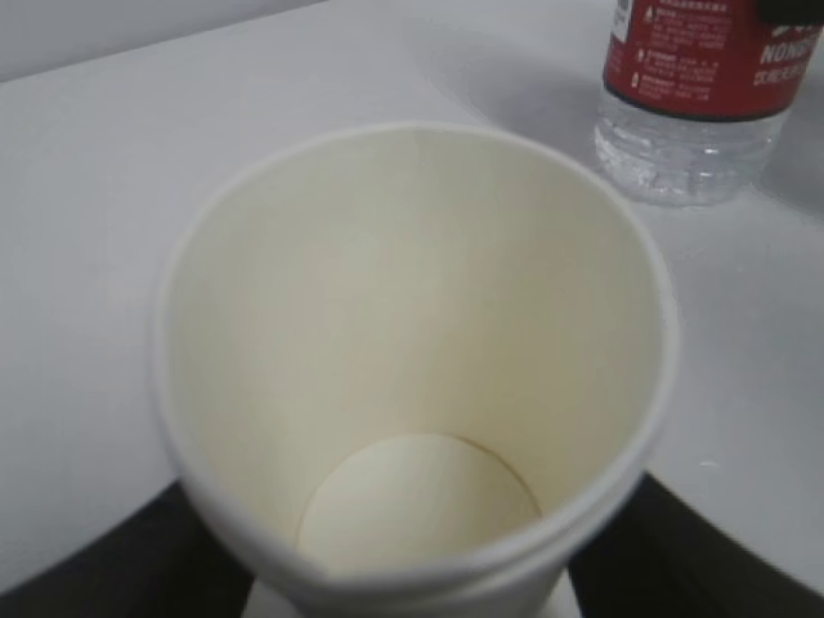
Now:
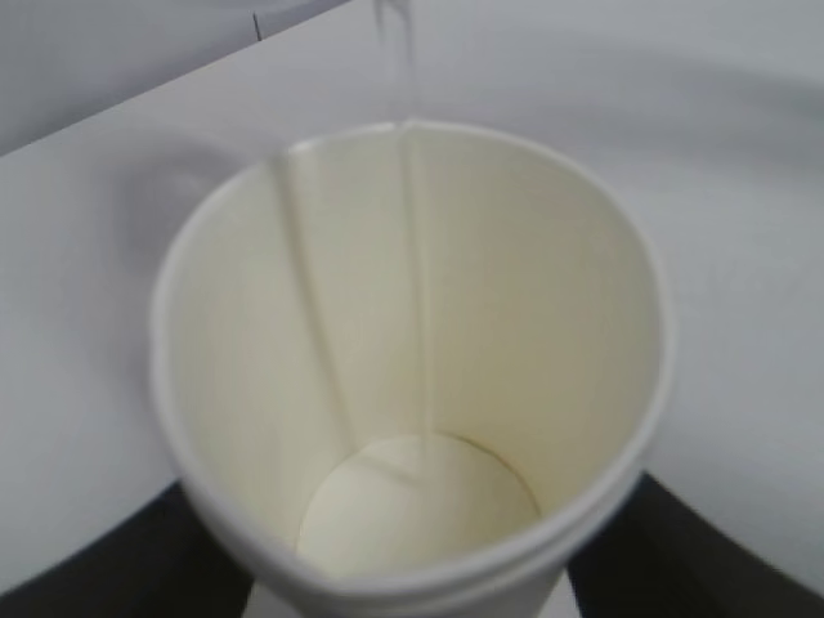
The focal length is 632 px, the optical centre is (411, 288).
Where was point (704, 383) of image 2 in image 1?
out of view
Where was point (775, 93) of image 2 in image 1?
out of view
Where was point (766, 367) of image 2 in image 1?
out of view
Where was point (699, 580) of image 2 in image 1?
on the gripper
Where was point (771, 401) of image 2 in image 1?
out of view
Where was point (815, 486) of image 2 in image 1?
out of view
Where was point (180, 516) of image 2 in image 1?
on the gripper
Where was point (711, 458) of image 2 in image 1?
out of view
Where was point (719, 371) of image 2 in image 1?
out of view
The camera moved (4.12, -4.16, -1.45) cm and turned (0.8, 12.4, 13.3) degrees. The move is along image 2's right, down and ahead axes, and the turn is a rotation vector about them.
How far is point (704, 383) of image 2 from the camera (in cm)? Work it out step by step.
In image 1: out of view, so can't triangulate
Estimated depth ≈ 20.8 cm
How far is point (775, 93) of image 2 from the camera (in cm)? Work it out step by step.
In image 1: out of view, so can't triangulate
Estimated depth ≈ 37.9 cm
